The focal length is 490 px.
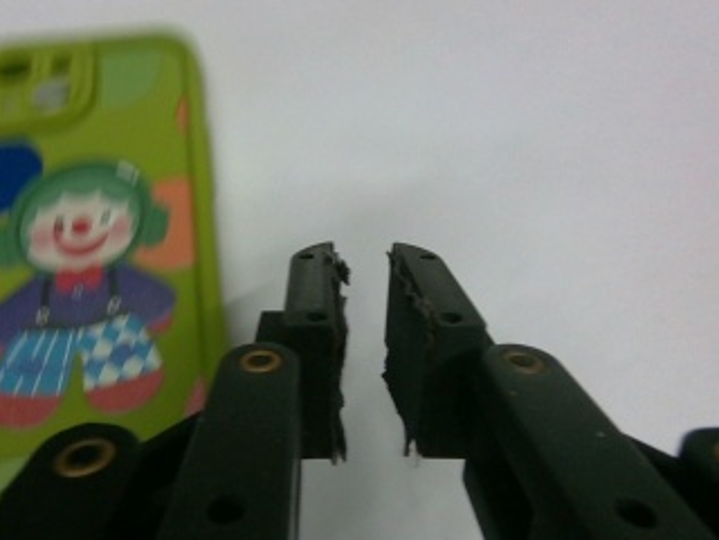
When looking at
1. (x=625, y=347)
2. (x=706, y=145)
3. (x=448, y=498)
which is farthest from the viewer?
(x=706, y=145)

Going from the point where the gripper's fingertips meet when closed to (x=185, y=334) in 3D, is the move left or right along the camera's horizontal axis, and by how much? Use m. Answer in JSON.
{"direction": "left", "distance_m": 0.044}

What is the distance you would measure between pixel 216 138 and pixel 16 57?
0.071 meters

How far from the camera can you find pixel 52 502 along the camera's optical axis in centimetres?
4.9

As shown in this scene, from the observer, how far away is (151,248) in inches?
5.08

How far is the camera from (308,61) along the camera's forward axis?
0.181m

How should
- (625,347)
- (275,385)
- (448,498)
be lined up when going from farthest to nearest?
(625,347)
(448,498)
(275,385)

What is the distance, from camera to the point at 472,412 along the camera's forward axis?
0.077 m

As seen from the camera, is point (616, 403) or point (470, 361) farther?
point (616, 403)

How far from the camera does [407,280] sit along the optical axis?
0.093 metres

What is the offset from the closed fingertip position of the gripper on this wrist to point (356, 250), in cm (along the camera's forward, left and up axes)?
(3.4, 0.1, 1.3)

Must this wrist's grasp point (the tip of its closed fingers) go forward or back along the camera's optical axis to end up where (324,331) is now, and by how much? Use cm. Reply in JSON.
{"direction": "back", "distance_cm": 3.7}

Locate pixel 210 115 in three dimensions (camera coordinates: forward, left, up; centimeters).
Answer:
(16.5, 5.2, 5.3)

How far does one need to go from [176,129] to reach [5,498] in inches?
4.83

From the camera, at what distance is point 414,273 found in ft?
0.304

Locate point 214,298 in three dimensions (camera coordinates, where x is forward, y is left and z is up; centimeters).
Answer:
(12.5, 3.8, -0.7)

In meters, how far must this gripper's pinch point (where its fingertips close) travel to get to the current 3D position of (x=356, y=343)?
0.024

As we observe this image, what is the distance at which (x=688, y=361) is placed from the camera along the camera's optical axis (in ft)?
0.474

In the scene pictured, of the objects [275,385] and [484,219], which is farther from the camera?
[484,219]

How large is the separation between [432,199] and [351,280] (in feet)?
0.130

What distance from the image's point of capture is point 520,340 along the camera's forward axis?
141 millimetres

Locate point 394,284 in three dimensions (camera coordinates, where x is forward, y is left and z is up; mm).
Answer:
(99, -7, -3)

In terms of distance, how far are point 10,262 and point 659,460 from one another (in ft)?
0.480

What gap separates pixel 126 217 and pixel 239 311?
0.136ft

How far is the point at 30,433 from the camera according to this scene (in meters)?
0.105
